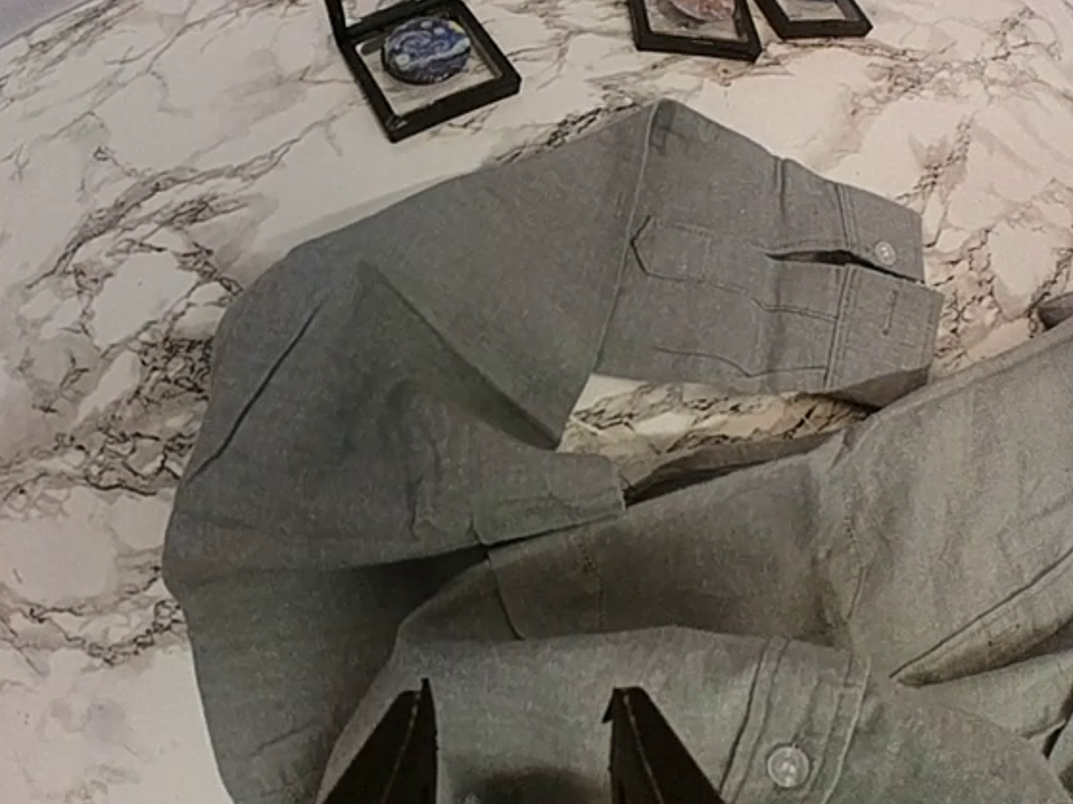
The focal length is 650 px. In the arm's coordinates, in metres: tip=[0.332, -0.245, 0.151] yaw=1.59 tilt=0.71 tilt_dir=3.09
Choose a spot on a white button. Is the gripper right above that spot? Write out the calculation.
White button: pixel (787, 766)
Spot straight below the gripper: (506, 651)
Gap right in the image ≈ 0.070 m
Gap up in the image ≈ -0.032 m
Image right, in the arm's axes = (cos(yaw), sin(yaw)) = (cos(1.59), sin(1.59)) = (-0.019, 1.000)
Image up, in the arm's axes = (-sin(yaw), cos(yaw)) = (-1.000, -0.019)
Move = gap right × image right + gap up × image up = 0.070 × (-0.019, 1.000) + (-0.032) × (-1.000, -0.019) = (0.031, 0.071) m
Target = tip + move = (0.332, -0.245) + (0.031, 0.071) = (0.363, -0.174) m
Length of the move = √(0.031² + 0.071²) = 0.077 m
Lined up (within 0.02 m)? 0.077 ≥ 0.02, so no
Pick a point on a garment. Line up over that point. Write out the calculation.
Garment: pixel (864, 618)
Spot straight below the gripper: (506, 651)
Gap right in the image ≈ 0.149 m
Gap up in the image ≈ -0.008 m, ignoring height (the point only appears above the landing spot because of the viewpoint)
Image right, in the arm's axes = (cos(yaw), sin(yaw)) = (cos(1.59), sin(1.59)) = (-0.019, 1.000)
Image up, in the arm's axes = (-sin(yaw), cos(yaw)) = (-1.000, -0.019)
Move = gap right × image right + gap up × image up = 0.149 × (-0.019, 1.000) + (-0.008) × (-1.000, -0.019) = (0.005, 0.149) m
Target = tip + move = (0.332, -0.245) + (0.005, 0.149) = (0.337, -0.096) m
Length of the move = √(0.005² + 0.149²) = 0.149 m
Lined up already (within 0.02 m)? 0.149 ≥ 0.02, so no
